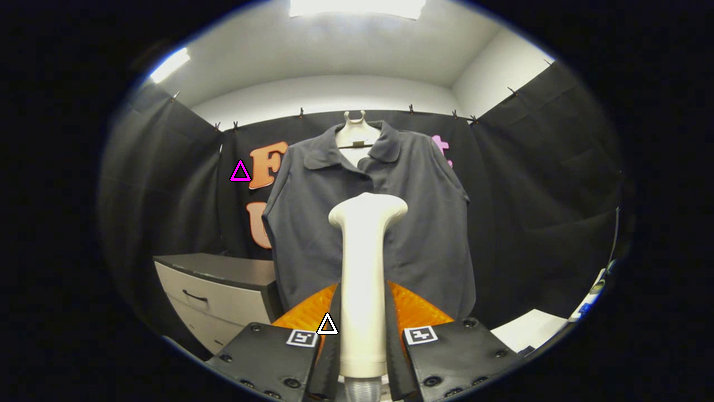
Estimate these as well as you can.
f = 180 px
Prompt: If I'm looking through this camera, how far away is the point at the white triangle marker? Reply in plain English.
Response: 7.9 cm.

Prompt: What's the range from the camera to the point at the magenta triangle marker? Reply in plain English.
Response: It's 102.5 cm away.

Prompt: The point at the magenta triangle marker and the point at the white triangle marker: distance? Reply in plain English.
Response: roughly 129.8 cm

